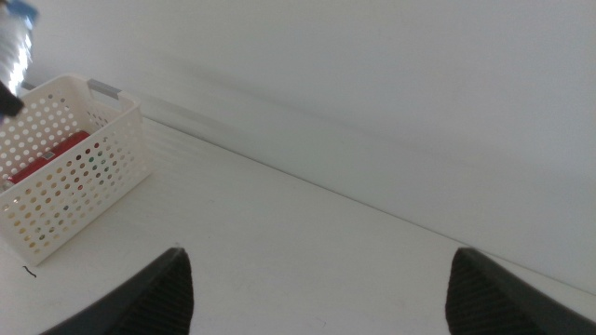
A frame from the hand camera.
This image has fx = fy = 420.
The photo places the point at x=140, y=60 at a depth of 0.75 metres.
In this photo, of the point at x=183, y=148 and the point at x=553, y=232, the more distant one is the point at x=183, y=148.
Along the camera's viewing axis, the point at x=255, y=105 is 0.67 metres out.
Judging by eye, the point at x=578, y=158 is 0.46 metres from the camera.
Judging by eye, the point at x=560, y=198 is 0.50 metres from the camera.
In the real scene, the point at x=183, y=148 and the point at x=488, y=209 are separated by 0.51 metres, point to point.
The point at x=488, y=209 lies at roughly 0.57 metres from the camera.
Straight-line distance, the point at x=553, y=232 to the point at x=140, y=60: 0.69 metres.
